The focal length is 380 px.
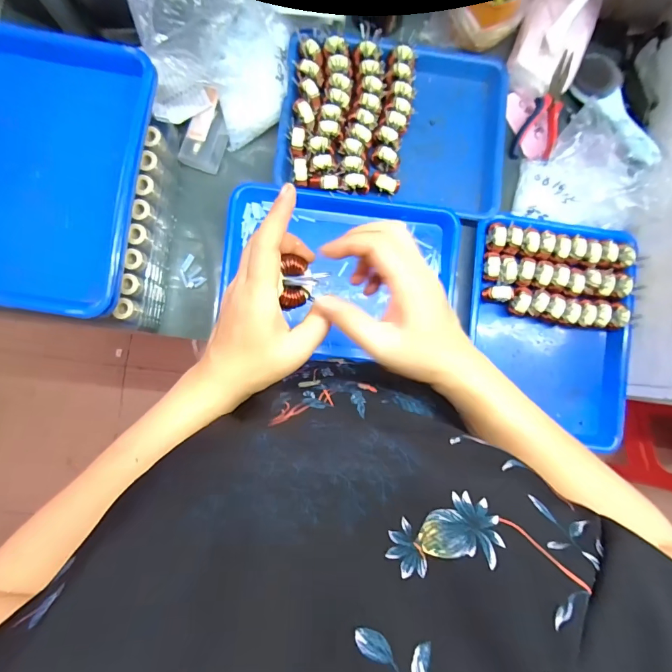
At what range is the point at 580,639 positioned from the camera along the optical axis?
0.138 m

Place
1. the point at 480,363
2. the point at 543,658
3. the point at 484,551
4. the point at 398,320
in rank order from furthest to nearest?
the point at 480,363 > the point at 398,320 > the point at 484,551 > the point at 543,658

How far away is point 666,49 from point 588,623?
785mm

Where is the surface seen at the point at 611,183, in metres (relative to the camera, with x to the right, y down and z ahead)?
(0.359, -0.198, 0.491)

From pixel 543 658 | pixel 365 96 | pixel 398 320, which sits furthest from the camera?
pixel 365 96

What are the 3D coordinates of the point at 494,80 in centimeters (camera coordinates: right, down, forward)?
(24.2, -39.0, 57.6)

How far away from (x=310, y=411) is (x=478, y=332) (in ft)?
1.346

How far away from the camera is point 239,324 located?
0.894ft

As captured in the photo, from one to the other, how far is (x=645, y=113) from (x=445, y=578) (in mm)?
722

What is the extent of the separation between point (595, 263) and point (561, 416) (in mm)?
234

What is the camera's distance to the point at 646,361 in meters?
0.536

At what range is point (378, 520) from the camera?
17.5 cm

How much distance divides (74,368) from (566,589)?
144.1 centimetres

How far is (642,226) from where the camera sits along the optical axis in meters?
0.564

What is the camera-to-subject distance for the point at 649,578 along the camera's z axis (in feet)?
0.525

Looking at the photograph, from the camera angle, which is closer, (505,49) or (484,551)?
(484,551)

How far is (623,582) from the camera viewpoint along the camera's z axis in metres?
0.157

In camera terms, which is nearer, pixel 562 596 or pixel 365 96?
pixel 562 596

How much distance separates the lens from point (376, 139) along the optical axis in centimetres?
54.6

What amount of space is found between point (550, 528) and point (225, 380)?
217 millimetres

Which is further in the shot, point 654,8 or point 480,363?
point 654,8

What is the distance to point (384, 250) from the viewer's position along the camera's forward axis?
265 mm

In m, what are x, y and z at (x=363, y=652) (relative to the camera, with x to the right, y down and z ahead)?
(0.009, 0.109, 0.130)
